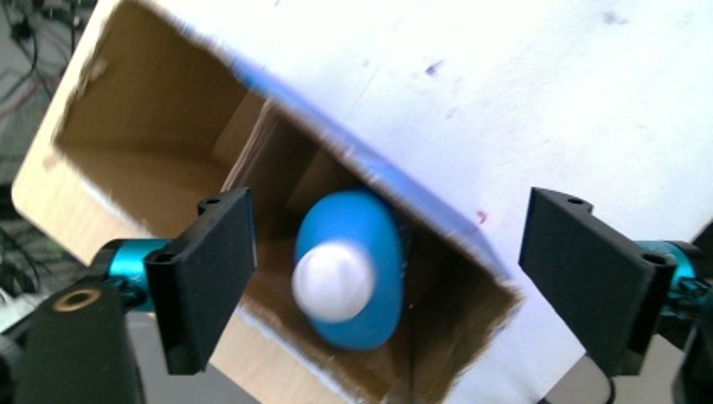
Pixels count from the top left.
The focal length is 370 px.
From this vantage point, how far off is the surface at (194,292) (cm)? 7.2 cm
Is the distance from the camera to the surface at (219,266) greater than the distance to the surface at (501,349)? no
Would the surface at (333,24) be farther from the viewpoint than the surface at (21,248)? no
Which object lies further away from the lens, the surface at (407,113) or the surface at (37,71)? the surface at (37,71)
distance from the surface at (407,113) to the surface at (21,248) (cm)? 135.7 cm
